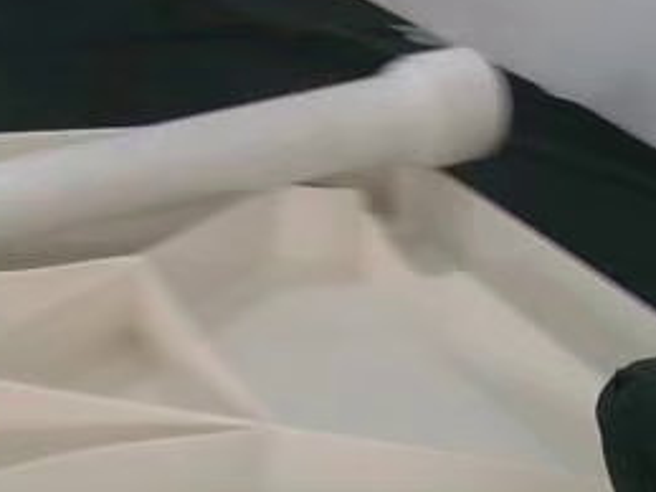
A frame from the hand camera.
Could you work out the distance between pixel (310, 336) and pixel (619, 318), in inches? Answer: ~4.5 inches
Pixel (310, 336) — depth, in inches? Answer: Somewhere near 14.5 inches.
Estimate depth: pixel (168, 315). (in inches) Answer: Its depth is about 13.6 inches.
